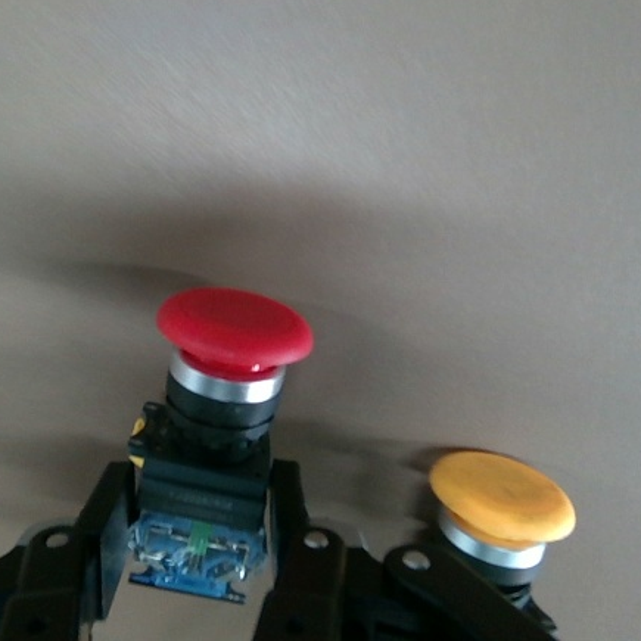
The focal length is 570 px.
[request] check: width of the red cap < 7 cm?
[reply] yes
